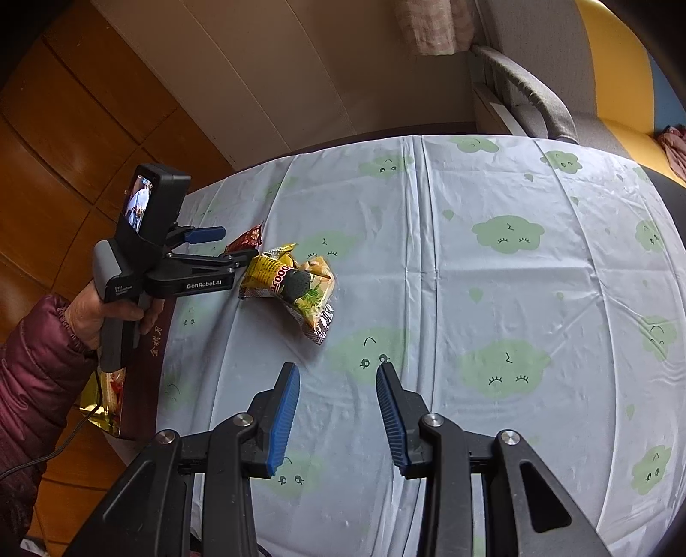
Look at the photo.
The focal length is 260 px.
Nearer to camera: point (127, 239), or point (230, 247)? Measured from the camera, the closer of point (127, 239) and point (230, 247) is point (127, 239).
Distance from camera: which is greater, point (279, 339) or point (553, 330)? Of point (279, 339) and point (553, 330), the one farther from the camera is point (279, 339).
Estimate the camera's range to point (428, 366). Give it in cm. Measured from the camera, point (428, 366) is 18.1 centimetres away.
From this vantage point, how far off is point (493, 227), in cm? Point (493, 227) lies at roughly 20.7 centimetres from the camera.
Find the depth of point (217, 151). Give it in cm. Relative to the camera, point (217, 151) sits at a depth of 130.2 centimetres.
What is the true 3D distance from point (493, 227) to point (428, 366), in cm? The vector from point (493, 227) to point (428, 366) has a length of 14.2 centimetres.
